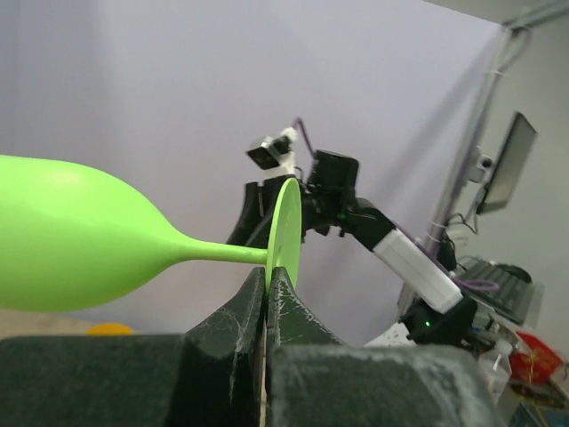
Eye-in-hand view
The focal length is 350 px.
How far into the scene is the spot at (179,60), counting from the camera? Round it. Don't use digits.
Seventy-five centimetres
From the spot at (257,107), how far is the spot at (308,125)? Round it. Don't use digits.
Twelve centimetres
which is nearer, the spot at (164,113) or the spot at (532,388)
The spot at (164,113)
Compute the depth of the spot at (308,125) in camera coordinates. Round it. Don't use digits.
Eighty centimetres
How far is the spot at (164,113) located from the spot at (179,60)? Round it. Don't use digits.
Twelve centimetres
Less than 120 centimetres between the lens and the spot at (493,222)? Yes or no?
No
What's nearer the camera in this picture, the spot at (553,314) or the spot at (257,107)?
The spot at (257,107)
